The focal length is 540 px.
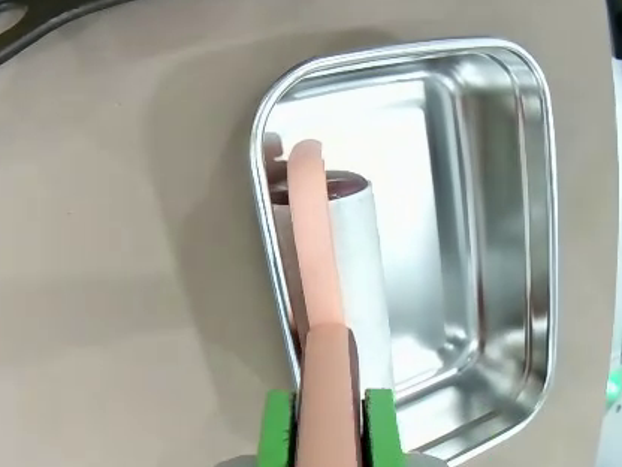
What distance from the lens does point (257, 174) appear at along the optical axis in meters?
0.166

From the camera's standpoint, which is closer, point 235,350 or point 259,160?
point 259,160

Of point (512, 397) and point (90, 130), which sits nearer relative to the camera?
point (90, 130)

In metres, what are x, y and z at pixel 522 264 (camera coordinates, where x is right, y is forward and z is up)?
(0.100, 0.244, -0.013)

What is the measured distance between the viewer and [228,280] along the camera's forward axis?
0.233 metres

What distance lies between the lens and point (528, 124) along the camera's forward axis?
8.48 inches

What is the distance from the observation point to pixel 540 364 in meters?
0.245

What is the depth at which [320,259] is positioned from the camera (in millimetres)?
162

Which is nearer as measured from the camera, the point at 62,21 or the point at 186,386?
the point at 62,21

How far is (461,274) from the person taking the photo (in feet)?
0.901

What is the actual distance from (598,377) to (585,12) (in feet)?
0.827

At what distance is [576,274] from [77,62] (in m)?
0.298

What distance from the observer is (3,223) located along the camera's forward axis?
0.193 meters

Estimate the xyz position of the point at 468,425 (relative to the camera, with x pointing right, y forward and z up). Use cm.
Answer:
(7.8, 24.9, -9.4)

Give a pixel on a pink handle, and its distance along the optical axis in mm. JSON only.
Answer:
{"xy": [322, 270], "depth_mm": 162}

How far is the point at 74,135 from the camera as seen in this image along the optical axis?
19.7 centimetres

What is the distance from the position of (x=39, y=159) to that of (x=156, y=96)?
0.052 metres

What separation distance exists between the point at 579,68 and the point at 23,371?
32.6 cm
